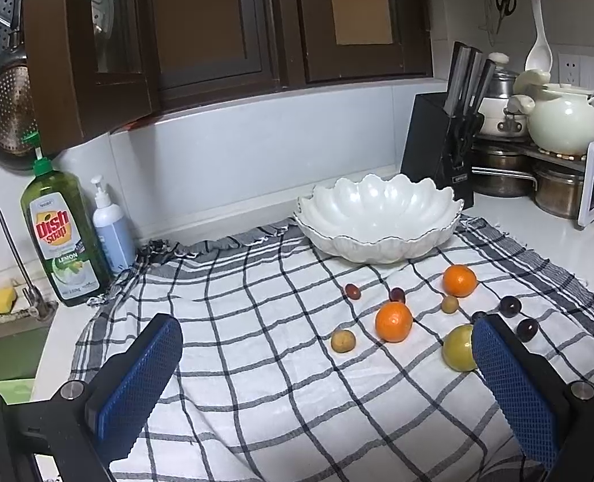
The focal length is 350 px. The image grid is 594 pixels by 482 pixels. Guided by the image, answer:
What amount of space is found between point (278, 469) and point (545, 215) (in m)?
0.64

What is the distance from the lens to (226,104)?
616mm

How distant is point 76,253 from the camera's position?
48.6 cm

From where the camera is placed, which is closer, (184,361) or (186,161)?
(184,361)

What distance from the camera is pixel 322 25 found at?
0.64 meters

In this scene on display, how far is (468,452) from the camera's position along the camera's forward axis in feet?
0.76

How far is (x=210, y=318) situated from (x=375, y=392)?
9.57 inches

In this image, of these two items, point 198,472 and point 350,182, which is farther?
point 350,182

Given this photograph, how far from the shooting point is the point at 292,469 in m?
0.25

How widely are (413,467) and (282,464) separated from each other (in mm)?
110

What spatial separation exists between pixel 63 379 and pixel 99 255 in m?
0.23

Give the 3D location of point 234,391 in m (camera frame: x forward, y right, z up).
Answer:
(0.340, -0.068, -0.158)

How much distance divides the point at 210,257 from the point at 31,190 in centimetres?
33.5

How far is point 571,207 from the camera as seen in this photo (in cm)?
52.7

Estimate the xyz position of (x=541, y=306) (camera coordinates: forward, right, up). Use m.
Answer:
(0.357, 0.303, -0.089)

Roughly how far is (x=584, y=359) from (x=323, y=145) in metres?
0.59

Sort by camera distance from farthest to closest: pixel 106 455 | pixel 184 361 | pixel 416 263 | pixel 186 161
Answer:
pixel 186 161 → pixel 416 263 → pixel 184 361 → pixel 106 455

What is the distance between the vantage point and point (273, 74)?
2.379 ft

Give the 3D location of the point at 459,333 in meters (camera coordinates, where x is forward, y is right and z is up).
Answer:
(0.312, 0.158, -0.094)

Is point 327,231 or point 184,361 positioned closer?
point 184,361

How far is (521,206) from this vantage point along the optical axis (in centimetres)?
62.0

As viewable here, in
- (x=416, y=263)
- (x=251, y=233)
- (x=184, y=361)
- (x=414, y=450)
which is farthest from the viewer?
(x=251, y=233)

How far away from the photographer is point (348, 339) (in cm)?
36.9
